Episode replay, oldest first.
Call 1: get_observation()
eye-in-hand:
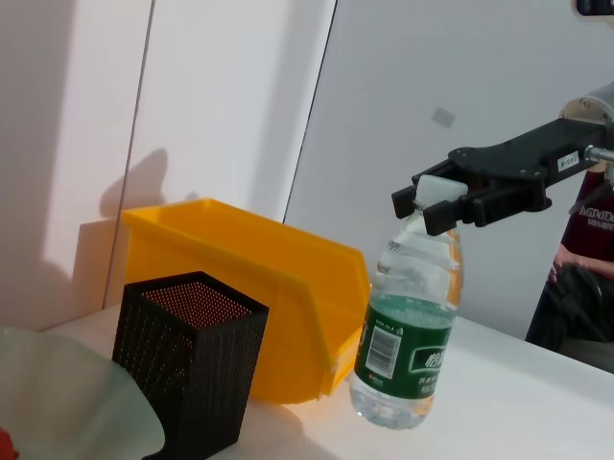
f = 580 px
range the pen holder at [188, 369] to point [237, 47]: 430 mm
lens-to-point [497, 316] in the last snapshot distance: 857 mm
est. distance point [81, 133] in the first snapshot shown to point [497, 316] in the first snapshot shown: 630 mm
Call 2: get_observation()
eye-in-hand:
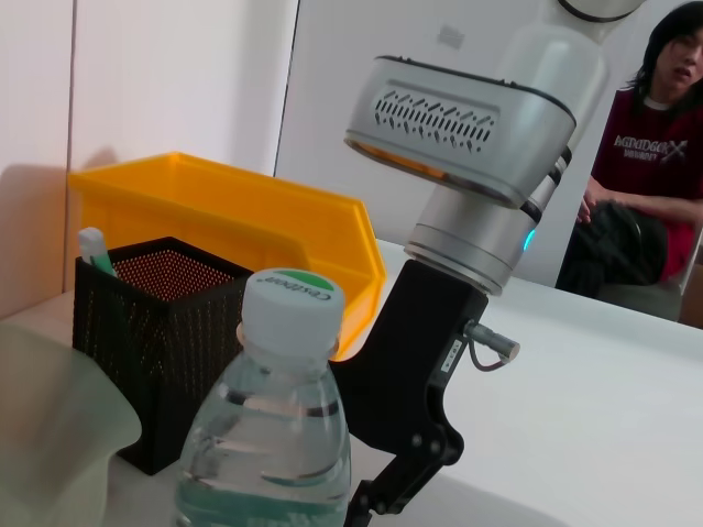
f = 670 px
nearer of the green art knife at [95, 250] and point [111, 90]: the green art knife at [95, 250]
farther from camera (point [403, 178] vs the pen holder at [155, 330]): point [403, 178]
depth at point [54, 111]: 507 mm
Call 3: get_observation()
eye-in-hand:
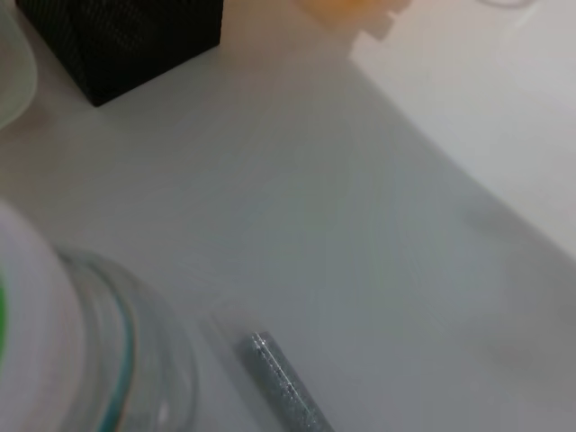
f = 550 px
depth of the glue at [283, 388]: 219 mm
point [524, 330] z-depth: 248 mm
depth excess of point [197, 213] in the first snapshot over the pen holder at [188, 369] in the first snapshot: 242 mm
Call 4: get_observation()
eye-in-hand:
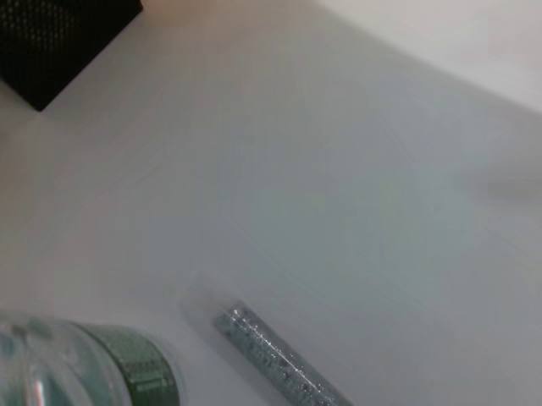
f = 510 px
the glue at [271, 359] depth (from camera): 202 mm
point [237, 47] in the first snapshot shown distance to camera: 670 mm
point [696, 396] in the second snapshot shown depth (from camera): 610 mm
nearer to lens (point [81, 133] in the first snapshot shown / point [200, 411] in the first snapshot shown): point [200, 411] in the first snapshot shown
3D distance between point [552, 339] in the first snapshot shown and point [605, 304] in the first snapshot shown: 224 mm
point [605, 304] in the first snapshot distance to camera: 1897 mm
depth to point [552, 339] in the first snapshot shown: 1851 mm
